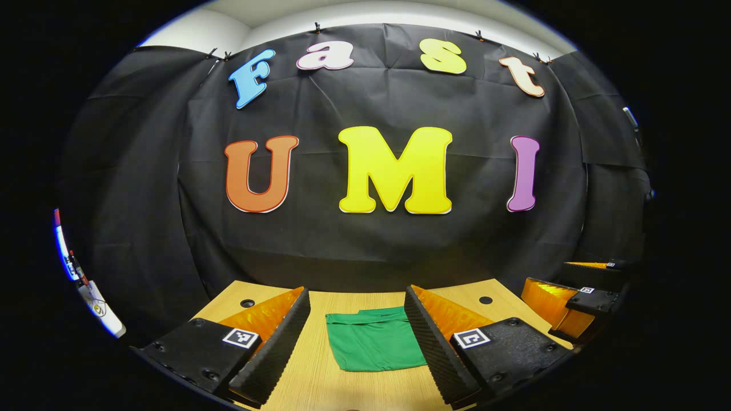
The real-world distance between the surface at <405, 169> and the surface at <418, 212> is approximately 12.2 cm.
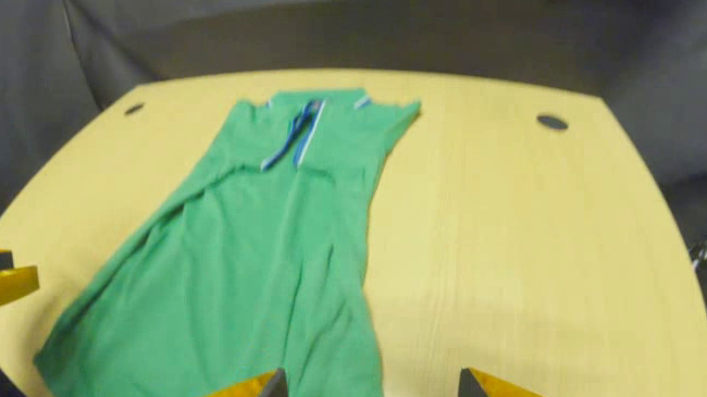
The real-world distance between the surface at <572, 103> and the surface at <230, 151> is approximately 59.7 cm.
